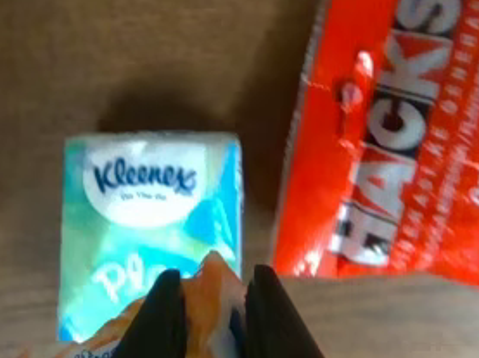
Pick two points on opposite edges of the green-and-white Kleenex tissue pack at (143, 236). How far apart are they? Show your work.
Physical span: about 5.5 cm
Opposite edges: (63, 234), (239, 239)
Span in the image = sqrt((239 - 63)^2 + (239 - 234)^2) = 176 px
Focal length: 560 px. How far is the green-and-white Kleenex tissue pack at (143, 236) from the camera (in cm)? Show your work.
Distance = focal length * physical span / span in the image = 560 * 5.5 / 176 = 17.5 cm
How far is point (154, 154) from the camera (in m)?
0.171
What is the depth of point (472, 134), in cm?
16.2
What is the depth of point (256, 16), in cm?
19.0
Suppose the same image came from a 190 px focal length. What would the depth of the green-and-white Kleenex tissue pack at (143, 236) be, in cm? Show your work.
Distance = focal length * physical span / span in the image = 190 * 5.5 / 176 = 5.9 cm
